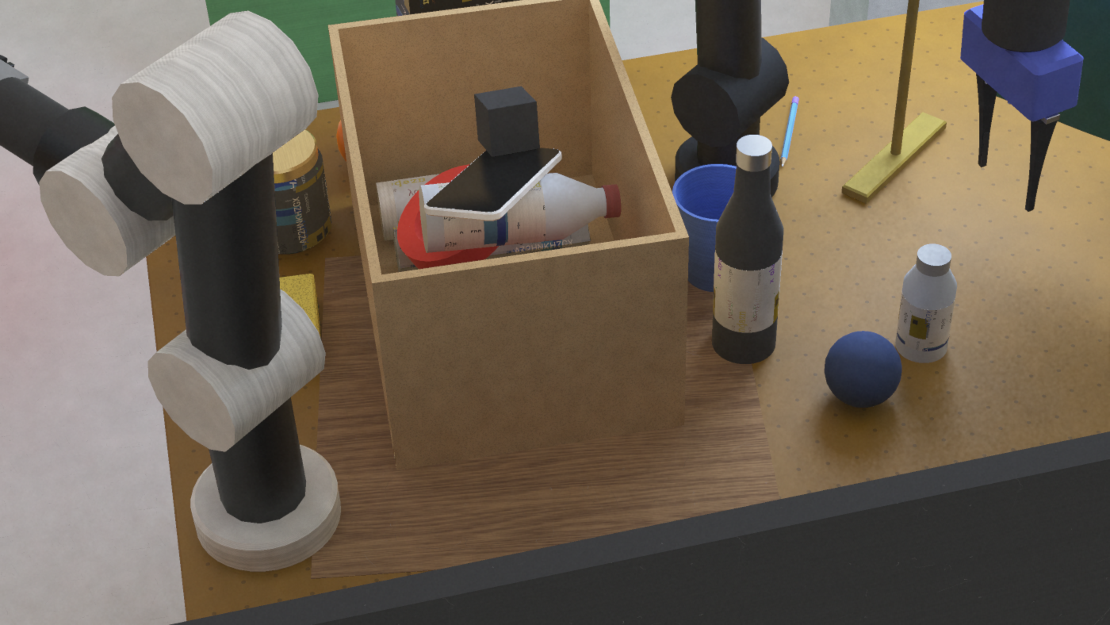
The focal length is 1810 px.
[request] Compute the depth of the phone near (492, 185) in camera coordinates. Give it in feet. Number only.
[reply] 5.2
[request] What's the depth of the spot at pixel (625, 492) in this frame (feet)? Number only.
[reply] 5.1
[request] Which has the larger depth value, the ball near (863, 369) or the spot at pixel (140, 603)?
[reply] spot at pixel (140, 603)
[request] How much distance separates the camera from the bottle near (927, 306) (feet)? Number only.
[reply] 5.3
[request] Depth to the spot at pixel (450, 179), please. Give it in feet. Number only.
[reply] 5.6
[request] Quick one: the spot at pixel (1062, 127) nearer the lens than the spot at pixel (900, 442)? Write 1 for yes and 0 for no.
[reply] 0
